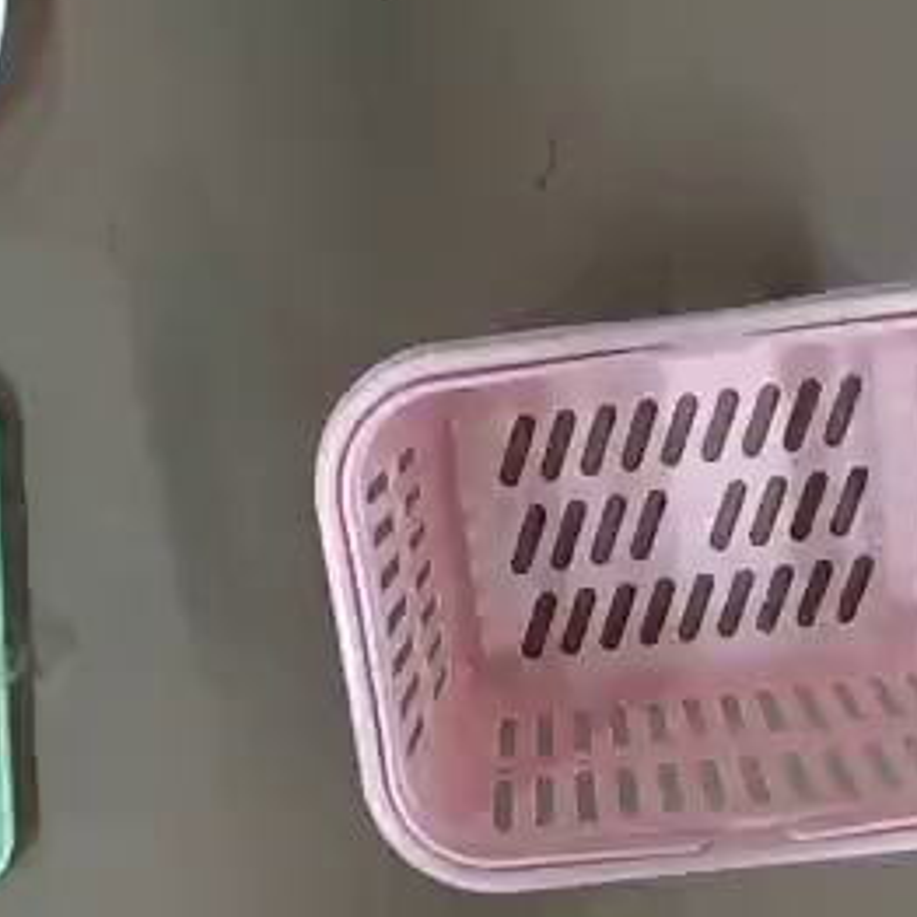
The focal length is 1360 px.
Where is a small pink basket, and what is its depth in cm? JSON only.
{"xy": [757, 586], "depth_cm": 62.5}
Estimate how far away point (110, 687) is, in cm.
65.3
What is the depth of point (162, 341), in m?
0.611
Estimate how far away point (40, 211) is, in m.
0.599
